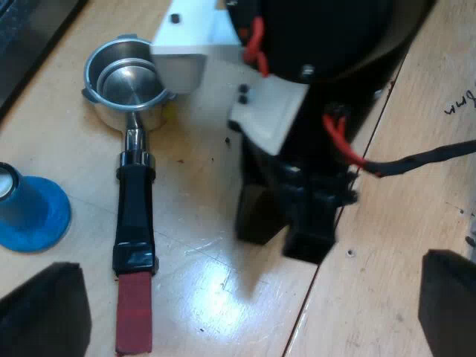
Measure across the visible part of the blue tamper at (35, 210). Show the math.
True size ≈ 5.0 cm
Endpoints: (35, 176), (35, 252)
Apparent size = 252 − 176 = 76 px
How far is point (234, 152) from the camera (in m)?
0.340
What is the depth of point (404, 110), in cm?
37.3
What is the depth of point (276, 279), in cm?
31.4
